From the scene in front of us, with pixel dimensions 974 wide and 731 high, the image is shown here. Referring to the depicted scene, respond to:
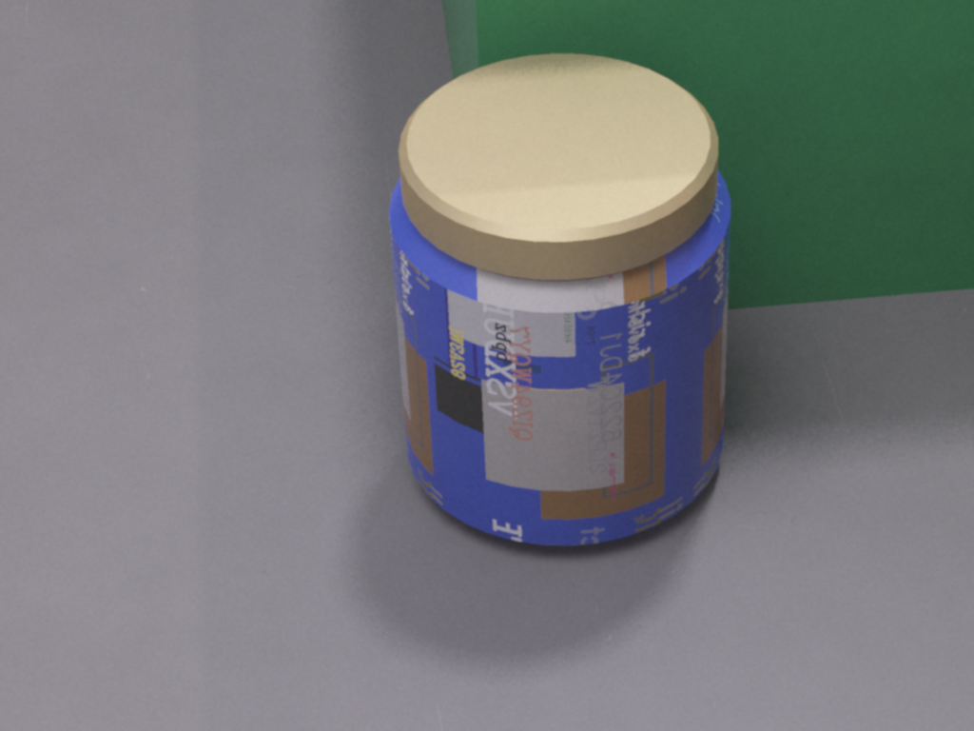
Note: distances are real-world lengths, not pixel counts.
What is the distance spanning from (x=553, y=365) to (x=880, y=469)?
4.34 inches

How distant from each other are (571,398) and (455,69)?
20.8 cm

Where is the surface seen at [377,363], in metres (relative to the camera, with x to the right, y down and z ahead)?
(-0.030, -0.001, 0.714)

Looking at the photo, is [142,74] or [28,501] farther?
[142,74]

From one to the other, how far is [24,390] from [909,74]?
251 mm

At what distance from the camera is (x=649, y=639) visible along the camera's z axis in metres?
0.631

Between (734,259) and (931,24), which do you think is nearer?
(931,24)

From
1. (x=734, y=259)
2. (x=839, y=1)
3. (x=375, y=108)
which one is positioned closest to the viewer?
(x=839, y=1)

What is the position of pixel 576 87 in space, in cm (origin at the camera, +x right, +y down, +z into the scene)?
(2.2, -6.8, 63.5)

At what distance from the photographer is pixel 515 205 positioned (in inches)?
23.60

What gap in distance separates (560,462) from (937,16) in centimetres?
15.4

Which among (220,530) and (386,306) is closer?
(220,530)

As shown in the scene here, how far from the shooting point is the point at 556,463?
0.631 m

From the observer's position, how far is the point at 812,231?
712 millimetres

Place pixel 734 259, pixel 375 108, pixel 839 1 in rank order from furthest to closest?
pixel 375 108 > pixel 734 259 > pixel 839 1

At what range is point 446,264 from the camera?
61.0cm

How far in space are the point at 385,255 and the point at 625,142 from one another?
0.488 ft

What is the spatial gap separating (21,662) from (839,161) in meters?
0.251

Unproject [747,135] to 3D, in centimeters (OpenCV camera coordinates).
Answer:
(6.9, -6.0, 68.9)

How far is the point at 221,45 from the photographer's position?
83.8 centimetres

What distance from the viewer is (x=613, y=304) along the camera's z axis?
0.602 meters

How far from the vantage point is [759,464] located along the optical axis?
677 mm

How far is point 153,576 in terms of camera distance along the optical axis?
0.654 metres
